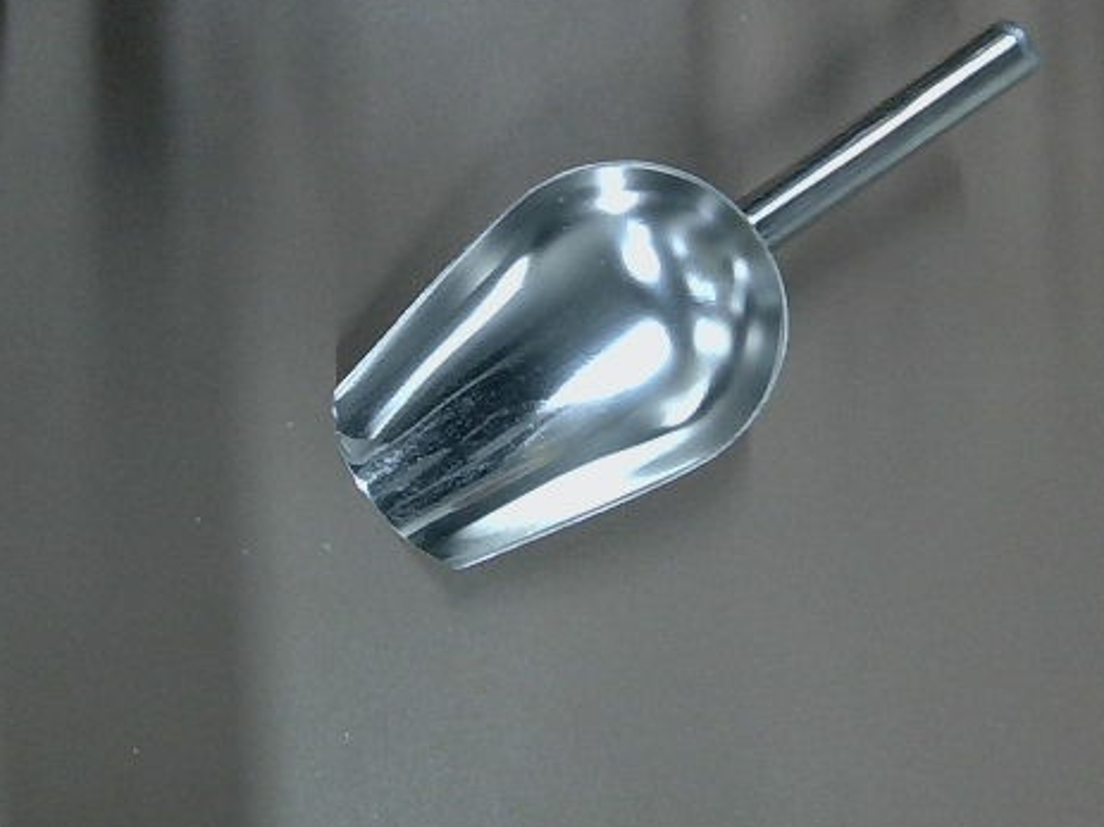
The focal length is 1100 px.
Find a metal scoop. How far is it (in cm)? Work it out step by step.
Position in the image: (568, 361)
Endpoints: (647, 163), (758, 411)
Span in pixels = sqrt((758 - 647)^2 + (411 - 163)^2) = 272 px
Real span: about 8.3 cm
Distance = focal length * real span / span in pixels = 1100 * 8.3 / 272 = 33.6 cm
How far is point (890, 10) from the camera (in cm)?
37.6
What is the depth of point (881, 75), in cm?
37.6
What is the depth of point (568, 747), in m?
0.376
